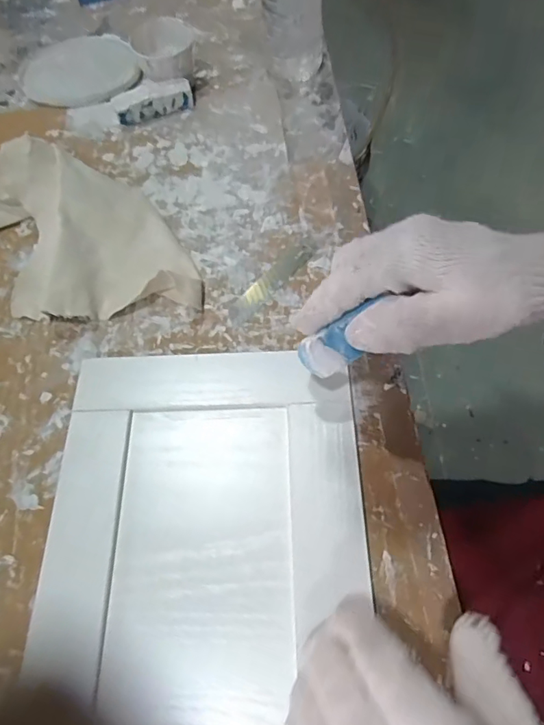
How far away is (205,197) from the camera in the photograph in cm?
41.9

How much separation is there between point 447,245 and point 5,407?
29.6 centimetres

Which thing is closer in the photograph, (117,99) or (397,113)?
(117,99)

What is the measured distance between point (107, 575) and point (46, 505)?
0.221ft

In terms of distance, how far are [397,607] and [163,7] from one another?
672mm

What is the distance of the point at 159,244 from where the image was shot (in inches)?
15.10

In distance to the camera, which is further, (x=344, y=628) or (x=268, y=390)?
(x=268, y=390)

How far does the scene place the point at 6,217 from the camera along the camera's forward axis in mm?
410

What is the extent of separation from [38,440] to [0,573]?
0.080 metres

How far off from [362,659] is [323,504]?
0.098 m

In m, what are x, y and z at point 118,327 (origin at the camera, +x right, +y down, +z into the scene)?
(-0.112, -0.025, 0.361)

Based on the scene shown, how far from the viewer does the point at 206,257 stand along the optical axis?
1.271 feet

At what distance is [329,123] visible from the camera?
46.8 cm

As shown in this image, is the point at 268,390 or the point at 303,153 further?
the point at 303,153

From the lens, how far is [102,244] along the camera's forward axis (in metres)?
0.371

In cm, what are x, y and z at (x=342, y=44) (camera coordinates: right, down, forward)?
(23.7, -107.4, 166.2)

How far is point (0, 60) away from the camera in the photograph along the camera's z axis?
54.7 cm

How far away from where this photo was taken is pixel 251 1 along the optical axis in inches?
23.10

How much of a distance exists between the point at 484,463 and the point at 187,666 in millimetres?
996

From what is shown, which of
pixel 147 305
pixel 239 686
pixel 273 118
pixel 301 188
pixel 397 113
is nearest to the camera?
pixel 239 686

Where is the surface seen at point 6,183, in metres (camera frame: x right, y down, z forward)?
(-0.216, -0.145, 0.400)

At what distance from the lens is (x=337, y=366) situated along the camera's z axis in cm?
27.3

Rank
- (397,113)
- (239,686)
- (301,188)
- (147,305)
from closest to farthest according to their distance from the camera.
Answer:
(239,686), (147,305), (301,188), (397,113)
